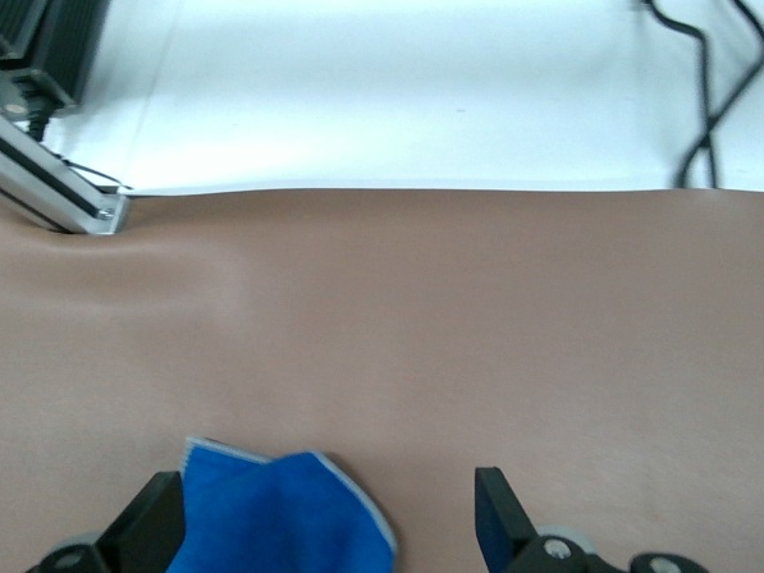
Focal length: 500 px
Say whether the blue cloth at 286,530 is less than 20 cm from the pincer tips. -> Yes.
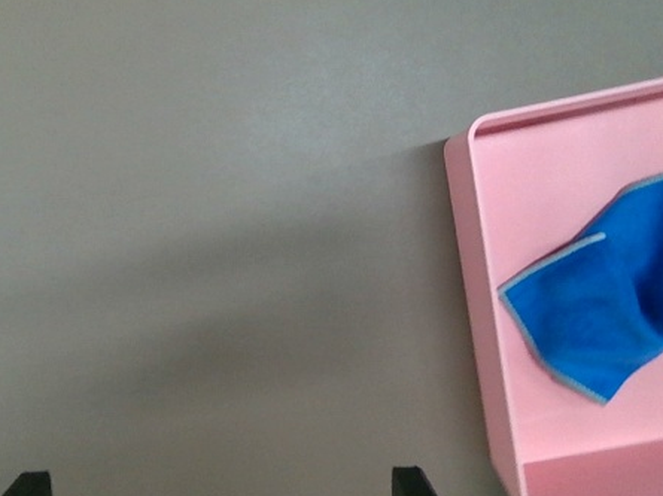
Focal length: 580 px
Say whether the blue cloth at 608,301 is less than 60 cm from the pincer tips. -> Yes.
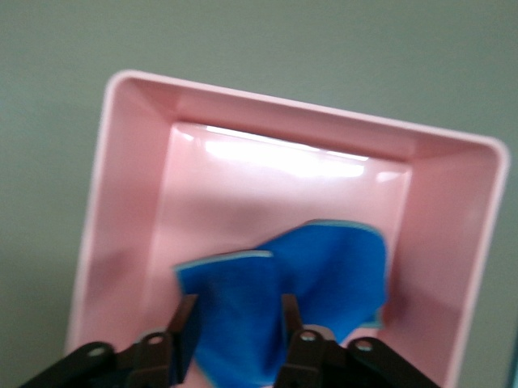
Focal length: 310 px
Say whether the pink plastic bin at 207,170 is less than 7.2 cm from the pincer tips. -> No.
